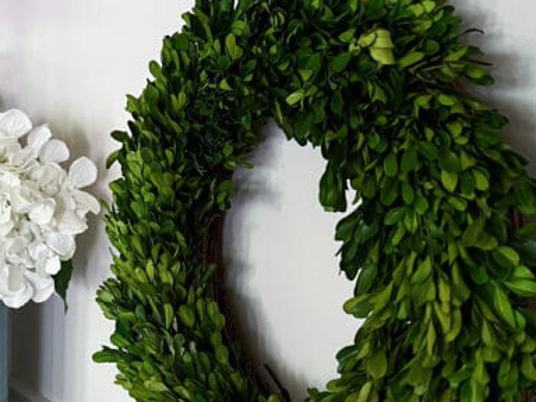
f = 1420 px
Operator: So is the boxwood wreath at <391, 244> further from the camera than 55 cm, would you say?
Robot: yep
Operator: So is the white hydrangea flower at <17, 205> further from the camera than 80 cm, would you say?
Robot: yep
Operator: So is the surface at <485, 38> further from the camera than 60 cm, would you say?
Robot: yep
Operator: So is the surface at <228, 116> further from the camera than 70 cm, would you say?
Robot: yep
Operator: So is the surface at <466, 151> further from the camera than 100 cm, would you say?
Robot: nope
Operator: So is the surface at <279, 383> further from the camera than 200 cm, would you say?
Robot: nope
